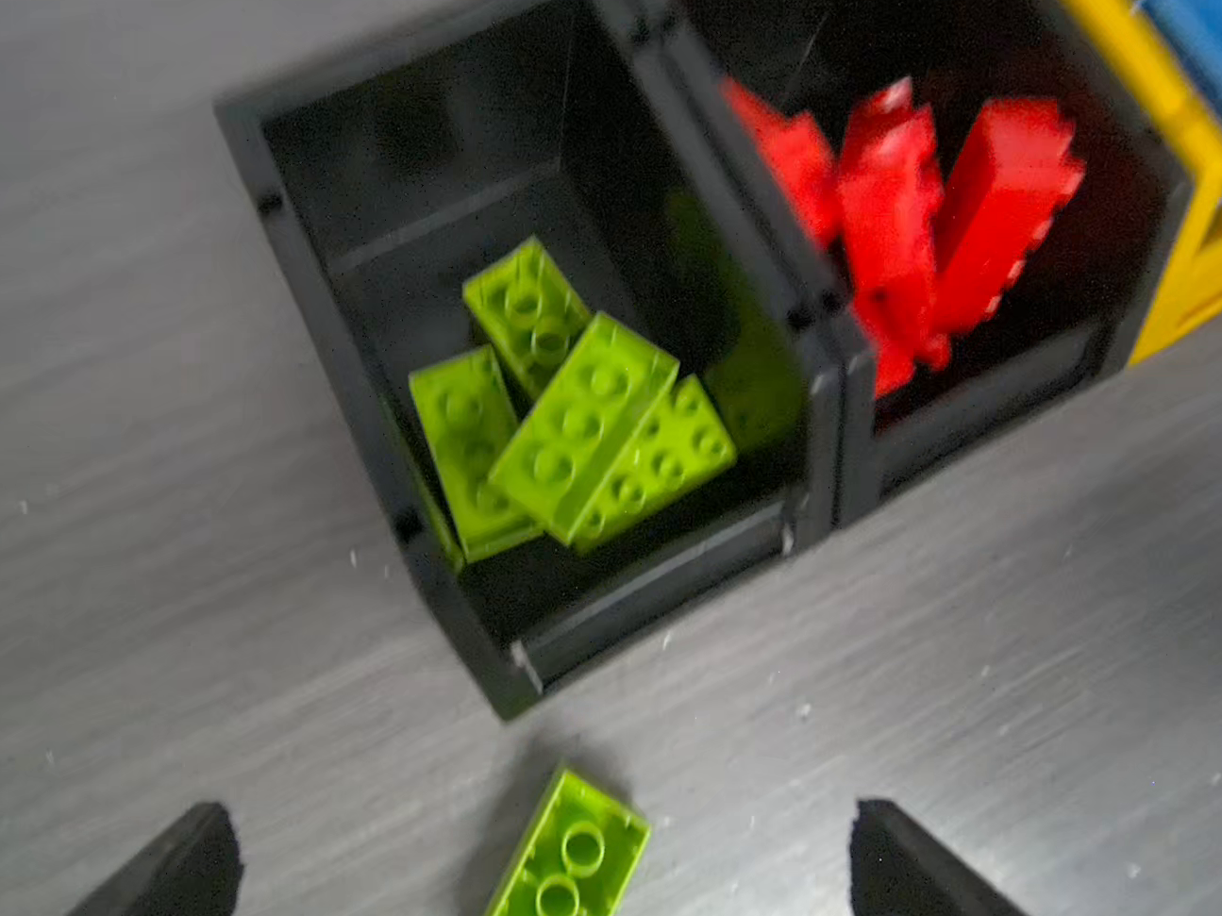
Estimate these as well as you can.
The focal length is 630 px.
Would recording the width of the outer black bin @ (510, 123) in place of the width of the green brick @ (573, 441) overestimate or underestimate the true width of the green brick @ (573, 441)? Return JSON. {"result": "overestimate"}
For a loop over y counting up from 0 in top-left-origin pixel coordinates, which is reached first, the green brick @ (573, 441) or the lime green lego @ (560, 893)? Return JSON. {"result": "the green brick"}
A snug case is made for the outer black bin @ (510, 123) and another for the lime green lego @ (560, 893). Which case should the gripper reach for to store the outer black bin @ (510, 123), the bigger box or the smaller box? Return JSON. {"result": "the bigger box"}
